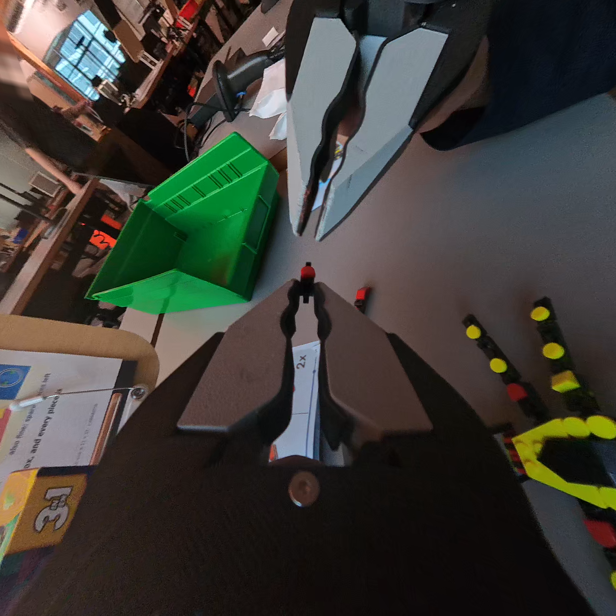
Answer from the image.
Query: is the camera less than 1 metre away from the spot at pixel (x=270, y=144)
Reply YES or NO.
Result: YES
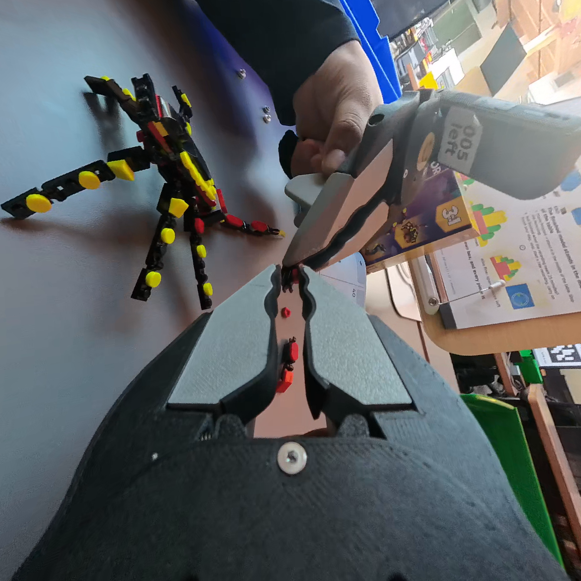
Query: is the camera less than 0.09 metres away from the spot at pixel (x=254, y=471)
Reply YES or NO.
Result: YES
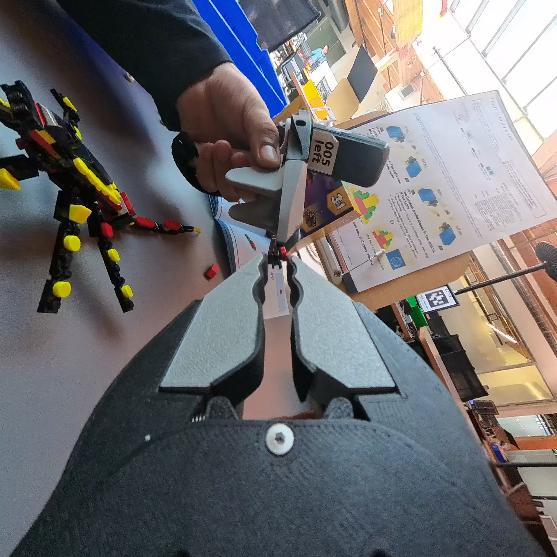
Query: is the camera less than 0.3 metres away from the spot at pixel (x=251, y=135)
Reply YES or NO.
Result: YES
